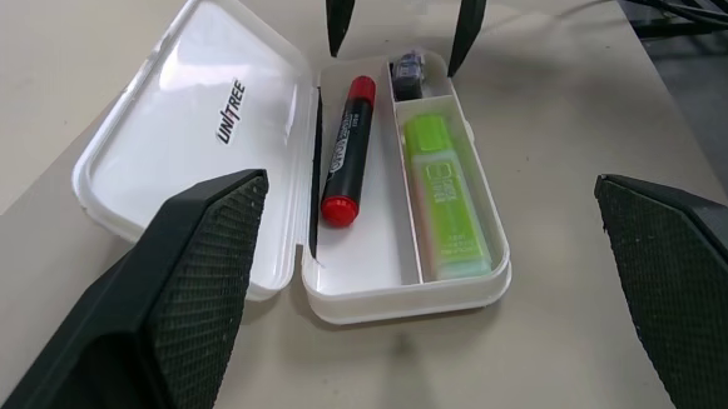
Question: Determine the physical width of the red marker. In m, please. Use a full sentence.
Answer: The red marker measures 0.017 metres across.

Question: Determine the physical width of the highlighter at x=452, y=243. In m, please. Use a full sentence.
Answer: The highlighter at x=452, y=243 measures 0.026 metres across.

Question: Estimate how far from the lens the highlighter at x=452, y=243 is. In m, please. Use a full sentence.
Answer: The range from the camera to the highlighter at x=452, y=243 is 0.210 metres.

